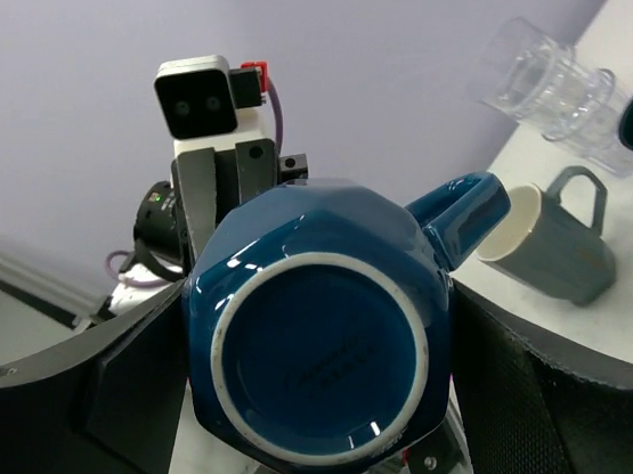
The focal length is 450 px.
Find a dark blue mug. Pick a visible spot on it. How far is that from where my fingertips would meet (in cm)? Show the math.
Where the fingertips would meet: pixel (317, 279), depth ≈ 14.9 cm
Dark blue mug: pixel (318, 292), depth ≈ 9.8 cm
Ahead = object depth - fingertip depth = 9.8 - 14.9 = -5.1 cm
Right of the fingertips ≈ 0.1 cm
Down from the fingertips ≈ -0.3 cm
Straight-line distance = √(ahead² + right² + down²) = √((-5.1)² + 0.1² + (-0.3)²) = 5.1 cm
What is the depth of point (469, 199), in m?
0.157
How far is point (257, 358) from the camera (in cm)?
10.1
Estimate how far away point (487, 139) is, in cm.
75.1
